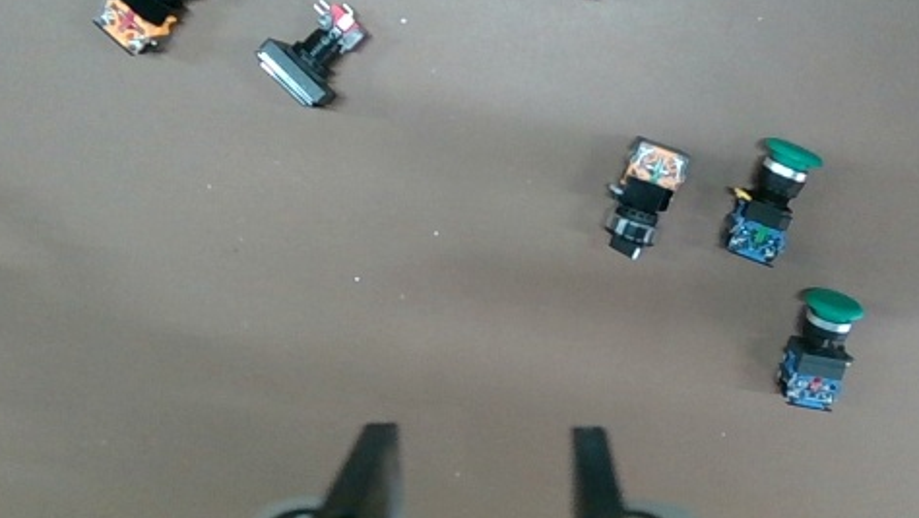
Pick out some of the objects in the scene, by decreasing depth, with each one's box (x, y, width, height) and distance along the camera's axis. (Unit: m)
green push button switch: [803, 287, 62, 37]; 0.497 m
green push button switch: [764, 138, 60, 35]; 0.472 m

